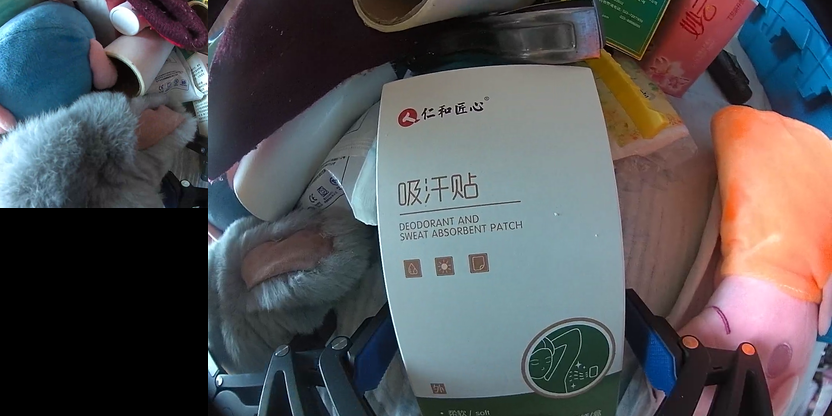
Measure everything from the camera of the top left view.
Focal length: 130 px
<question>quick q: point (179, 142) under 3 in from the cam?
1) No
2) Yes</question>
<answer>1</answer>
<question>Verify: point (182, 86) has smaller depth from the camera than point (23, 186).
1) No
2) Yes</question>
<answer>1</answer>
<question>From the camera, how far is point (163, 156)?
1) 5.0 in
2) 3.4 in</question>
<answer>2</answer>
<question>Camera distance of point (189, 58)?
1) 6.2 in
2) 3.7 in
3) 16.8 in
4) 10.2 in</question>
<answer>1</answer>
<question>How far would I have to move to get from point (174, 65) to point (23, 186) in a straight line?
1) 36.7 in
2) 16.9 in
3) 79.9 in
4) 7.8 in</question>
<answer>4</answer>
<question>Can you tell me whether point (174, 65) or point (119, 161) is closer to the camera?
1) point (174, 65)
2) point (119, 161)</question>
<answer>2</answer>
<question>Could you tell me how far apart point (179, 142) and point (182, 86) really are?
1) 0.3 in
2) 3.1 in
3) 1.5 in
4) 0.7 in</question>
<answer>2</answer>
